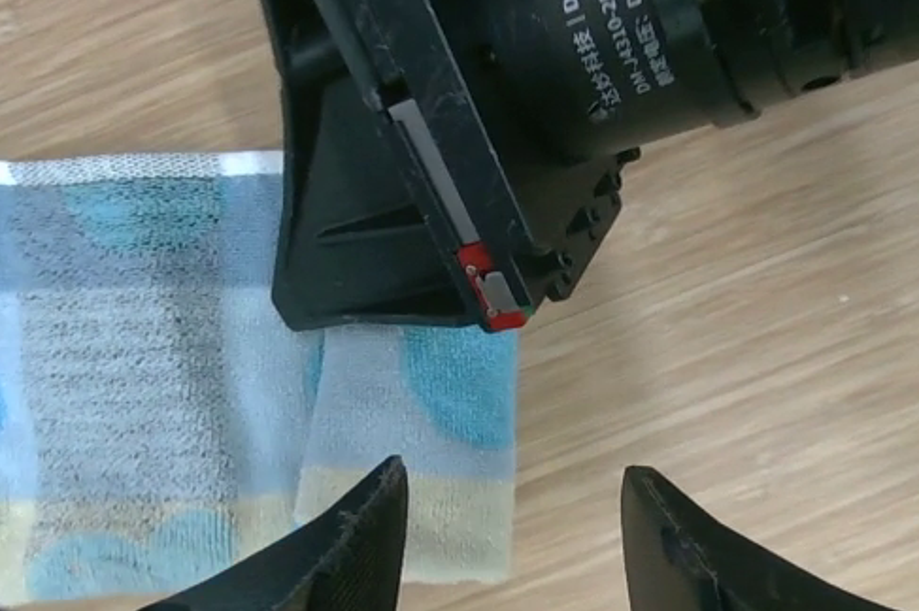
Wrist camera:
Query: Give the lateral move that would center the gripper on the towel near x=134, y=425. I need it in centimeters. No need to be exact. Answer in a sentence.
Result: Compared with the fingertips, the towel near x=134, y=425 sits off to the side by 11 centimeters to the left.
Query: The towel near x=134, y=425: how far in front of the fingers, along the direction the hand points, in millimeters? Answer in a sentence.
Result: The forward distance from the fingertips along the gripper's axis to the towel near x=134, y=425 is 47 millimeters.
